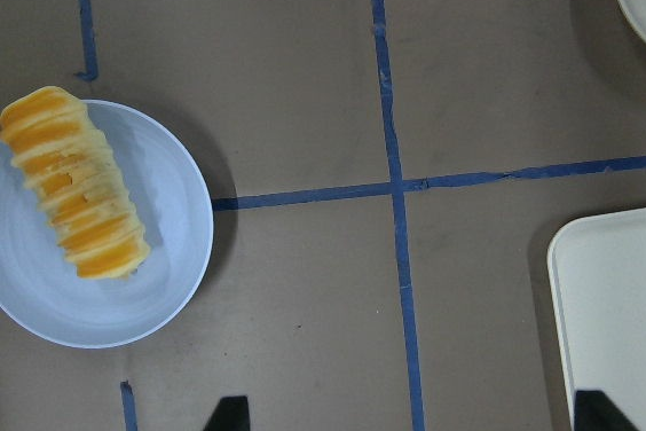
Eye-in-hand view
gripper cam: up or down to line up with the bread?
up
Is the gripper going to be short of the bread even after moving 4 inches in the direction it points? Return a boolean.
true
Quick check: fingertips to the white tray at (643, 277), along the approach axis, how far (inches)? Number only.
11.0
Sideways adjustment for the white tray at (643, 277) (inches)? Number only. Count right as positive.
8.5
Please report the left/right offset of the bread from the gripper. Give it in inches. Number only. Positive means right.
-9.4
